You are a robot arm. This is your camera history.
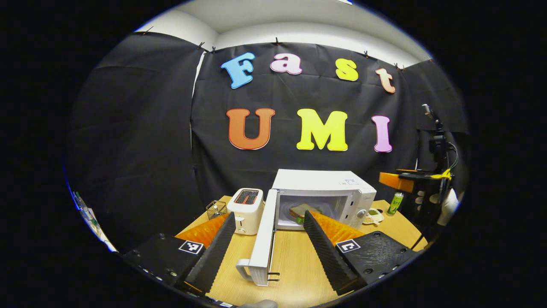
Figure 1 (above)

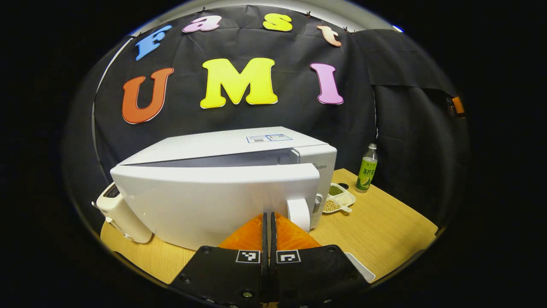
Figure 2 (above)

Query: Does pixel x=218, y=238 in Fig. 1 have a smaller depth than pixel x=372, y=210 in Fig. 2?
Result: Yes
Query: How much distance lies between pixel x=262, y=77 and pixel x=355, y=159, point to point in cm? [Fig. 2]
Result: 76cm
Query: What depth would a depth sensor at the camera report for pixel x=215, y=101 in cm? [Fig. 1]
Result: 81cm
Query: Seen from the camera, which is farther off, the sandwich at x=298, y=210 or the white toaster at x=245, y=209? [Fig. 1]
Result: The sandwich
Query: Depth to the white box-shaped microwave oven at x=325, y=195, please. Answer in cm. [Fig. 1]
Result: 45cm
